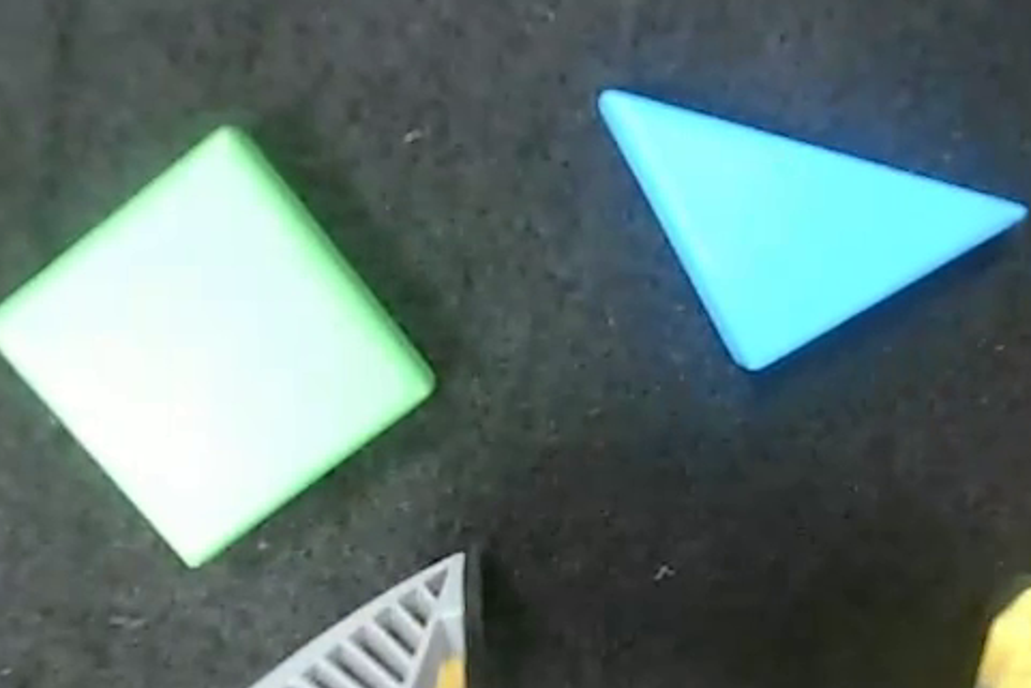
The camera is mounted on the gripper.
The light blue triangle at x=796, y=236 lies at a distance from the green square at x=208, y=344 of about 0.065 m.
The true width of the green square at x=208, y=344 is 0.036 m.
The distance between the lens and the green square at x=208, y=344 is 0.106 m.
